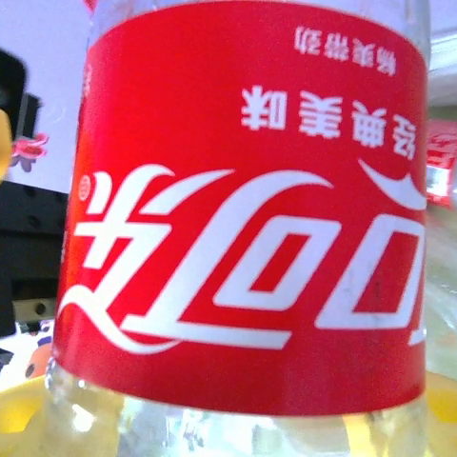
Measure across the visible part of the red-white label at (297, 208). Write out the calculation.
Actual size ≈ 6.8 cm
Edge pixels: (69, 207), (424, 209)
Apparent size = √((424 − 69)² + (209 − 207)²) = 355 px
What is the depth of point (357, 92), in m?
0.06
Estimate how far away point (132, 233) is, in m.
0.06
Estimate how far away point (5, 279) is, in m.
0.15
